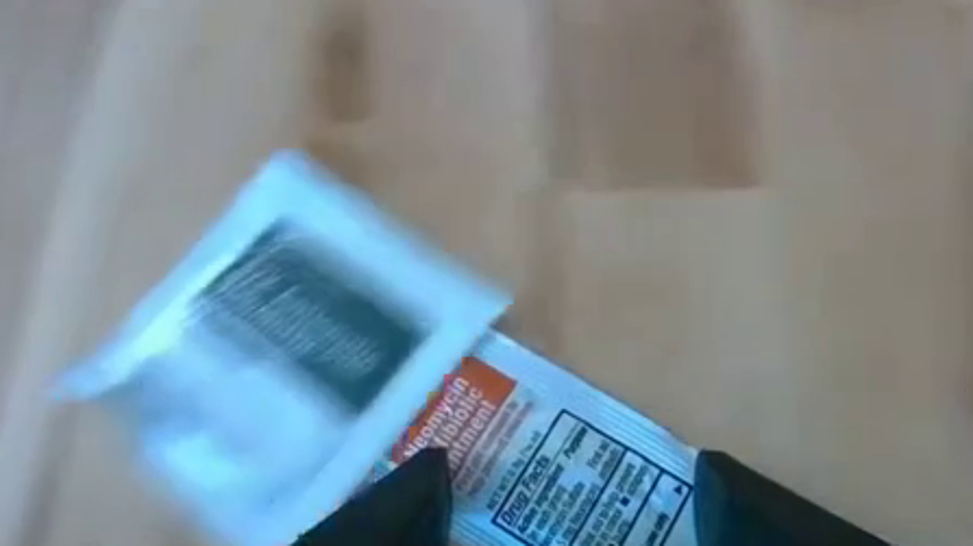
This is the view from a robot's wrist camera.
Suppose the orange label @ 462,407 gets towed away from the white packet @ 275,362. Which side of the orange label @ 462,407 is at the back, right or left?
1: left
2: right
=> 1
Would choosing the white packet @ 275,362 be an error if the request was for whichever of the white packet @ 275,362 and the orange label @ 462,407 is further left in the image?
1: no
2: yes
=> 1
